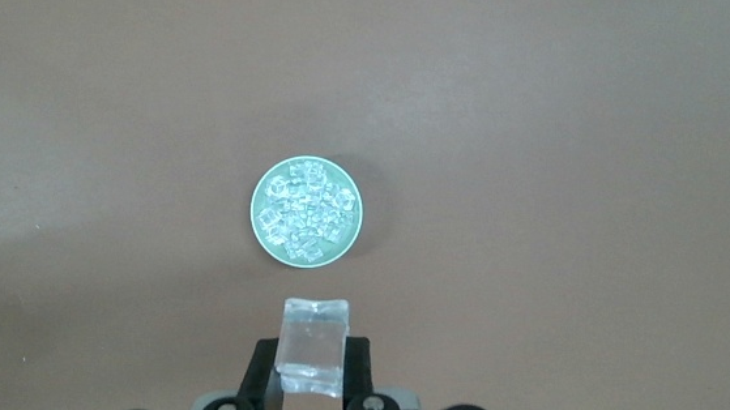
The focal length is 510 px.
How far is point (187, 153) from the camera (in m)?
0.659
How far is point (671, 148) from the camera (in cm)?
64.6
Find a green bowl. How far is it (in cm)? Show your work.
Position in the image: (332, 251)
Endpoints: (251, 211), (362, 211)
Size in pixels = 362 - 251 = 111 px
True size ≈ 13.5 cm
Distance = focal length * true size / size in pixels = 510 * 13.5 / 111 = 62.0 cm
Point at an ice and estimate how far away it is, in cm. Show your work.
Position in the image: (314, 324)
Endpoints: (280, 343), (343, 349)
Size in pixels = sqrt((343 - 280)^2 + (349 - 343)^2) = 63 px
True size ≈ 1.9 cm
Distance = focal length * true size / size in pixels = 510 * 1.9 / 63 = 15.4 cm
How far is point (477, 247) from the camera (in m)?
0.655
